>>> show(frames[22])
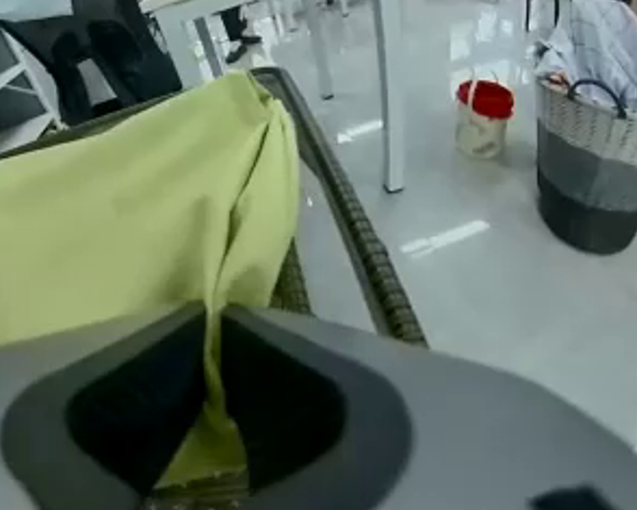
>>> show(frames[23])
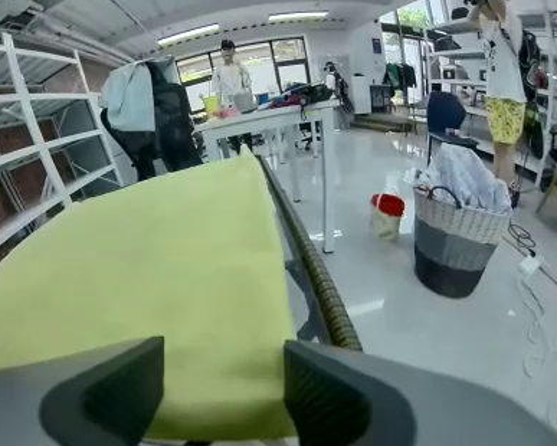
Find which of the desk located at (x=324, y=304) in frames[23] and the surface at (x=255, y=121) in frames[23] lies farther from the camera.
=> the surface at (x=255, y=121) in frames[23]
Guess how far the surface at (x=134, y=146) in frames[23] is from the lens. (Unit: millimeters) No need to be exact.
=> around 1054 mm
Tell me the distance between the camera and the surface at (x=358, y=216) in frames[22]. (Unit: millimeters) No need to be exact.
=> around 205 mm
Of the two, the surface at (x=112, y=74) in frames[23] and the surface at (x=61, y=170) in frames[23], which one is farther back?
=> the surface at (x=61, y=170) in frames[23]
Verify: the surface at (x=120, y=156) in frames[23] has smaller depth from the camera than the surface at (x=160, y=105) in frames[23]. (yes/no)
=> no
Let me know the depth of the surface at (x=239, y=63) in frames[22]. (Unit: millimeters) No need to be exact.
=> around 2005 mm
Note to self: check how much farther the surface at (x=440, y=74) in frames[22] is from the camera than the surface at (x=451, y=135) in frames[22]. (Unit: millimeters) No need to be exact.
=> around 292 mm
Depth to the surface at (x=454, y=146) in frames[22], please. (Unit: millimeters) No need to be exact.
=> around 1189 mm
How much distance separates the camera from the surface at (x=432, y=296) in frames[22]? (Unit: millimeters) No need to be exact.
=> around 874 mm
